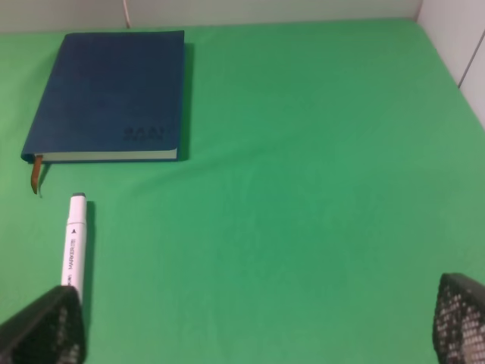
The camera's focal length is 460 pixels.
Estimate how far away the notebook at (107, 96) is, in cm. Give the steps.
True span ≈ 15.6 cm
Edge pixels: (41, 98), (181, 95)
Span in pixels = √((181 − 41)² + (98 − 95)²) = 140 px
Distance from the camera = focal length × true span ÷ span in pixels = 460 × 15.6 ÷ 140 = 51.3 cm
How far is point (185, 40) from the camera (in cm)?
63.0
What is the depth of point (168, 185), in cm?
46.4
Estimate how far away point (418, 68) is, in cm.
59.9
